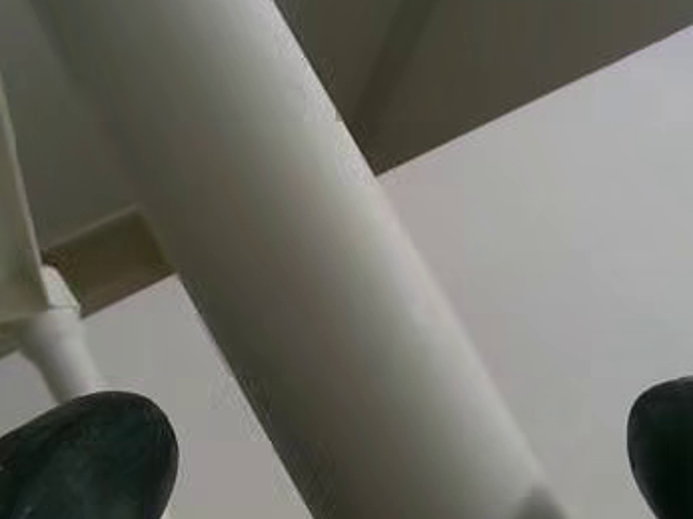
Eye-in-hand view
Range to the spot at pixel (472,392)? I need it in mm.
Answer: That's 91 mm.
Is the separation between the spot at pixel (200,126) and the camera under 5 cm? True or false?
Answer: false
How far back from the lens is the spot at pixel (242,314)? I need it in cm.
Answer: Roughly 9.1 cm.
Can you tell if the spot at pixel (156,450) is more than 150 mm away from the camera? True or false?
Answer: false
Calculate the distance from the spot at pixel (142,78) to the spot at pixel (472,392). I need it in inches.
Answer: I get 2.1 in.
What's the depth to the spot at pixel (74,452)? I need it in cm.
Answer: Around 7.6 cm.
